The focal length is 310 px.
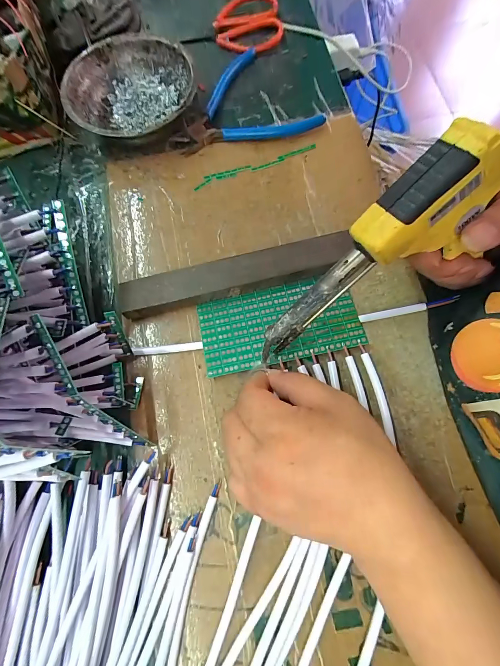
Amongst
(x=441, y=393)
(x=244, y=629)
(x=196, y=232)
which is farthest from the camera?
(x=196, y=232)

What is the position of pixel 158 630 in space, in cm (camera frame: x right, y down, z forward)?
(-6.0, 19.6, 20.3)

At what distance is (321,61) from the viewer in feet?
1.115

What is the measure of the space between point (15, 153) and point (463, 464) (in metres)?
0.502

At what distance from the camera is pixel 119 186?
0.306 meters

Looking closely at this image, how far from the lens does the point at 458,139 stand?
0.158m

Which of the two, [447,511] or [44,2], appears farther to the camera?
[44,2]

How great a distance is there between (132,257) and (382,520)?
27.1cm

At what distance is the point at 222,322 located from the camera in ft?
0.846

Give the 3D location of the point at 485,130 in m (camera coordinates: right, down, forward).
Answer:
(0.115, -0.099, 0.151)

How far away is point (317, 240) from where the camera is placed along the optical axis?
26.4 cm

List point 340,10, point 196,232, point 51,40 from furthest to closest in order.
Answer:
point 340,10 > point 51,40 > point 196,232

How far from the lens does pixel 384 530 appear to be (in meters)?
0.156

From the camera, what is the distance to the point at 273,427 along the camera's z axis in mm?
166

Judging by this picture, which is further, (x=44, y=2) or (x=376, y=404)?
(x=44, y=2)

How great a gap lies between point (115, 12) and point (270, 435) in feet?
1.612

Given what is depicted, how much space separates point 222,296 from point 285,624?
23.6cm

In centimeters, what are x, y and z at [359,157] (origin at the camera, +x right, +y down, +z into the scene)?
(10.8, -17.3, 30.3)

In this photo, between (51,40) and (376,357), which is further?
(51,40)

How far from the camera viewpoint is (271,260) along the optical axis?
10.17 inches

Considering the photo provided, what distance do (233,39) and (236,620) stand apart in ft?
1.810

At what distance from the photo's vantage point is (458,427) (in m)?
0.232

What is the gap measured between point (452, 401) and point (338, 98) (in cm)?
32.2
